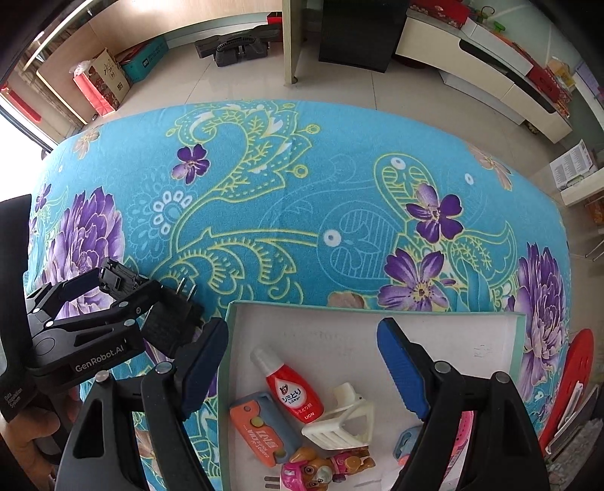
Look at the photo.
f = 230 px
Under 30cm from the camera, the spot at pixel x=466, y=278? (Y/N) Y
So how far away from us is the spot at pixel x=295, y=84 in this picture? In cm, please. Around 74.2cm
How far away does the spot at pixel x=403, y=272 sit from the point where this was shot? In cm, please. Around 18.8cm
distance camera the spot at pixel x=433, y=87
In cm, please. Around 77.1cm
what is distance of the spot at pixel x=119, y=184 to the camera
In cm, please. Around 20.2cm
Let me know the depth of the spot at pixel x=347, y=212. In cm, please. Around 19.4cm
Distance of the spot at pixel x=305, y=164 from the lens? In cm, please. Around 19.9cm
